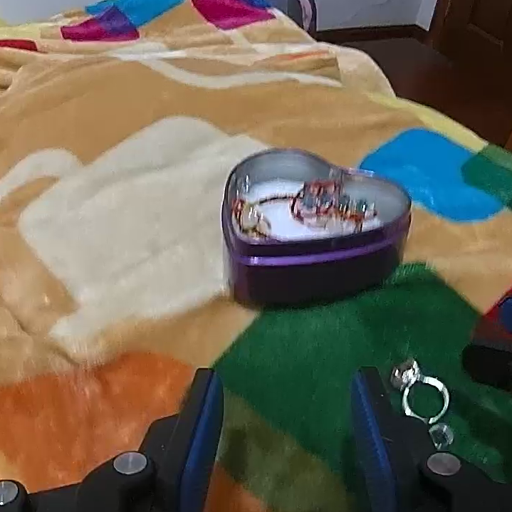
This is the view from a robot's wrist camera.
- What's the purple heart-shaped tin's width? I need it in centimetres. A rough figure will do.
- About 9 cm across.
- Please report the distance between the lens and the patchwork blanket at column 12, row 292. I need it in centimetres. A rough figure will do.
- 20 cm from the camera.
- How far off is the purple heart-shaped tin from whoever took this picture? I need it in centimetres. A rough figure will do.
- I'd estimate 23 cm.
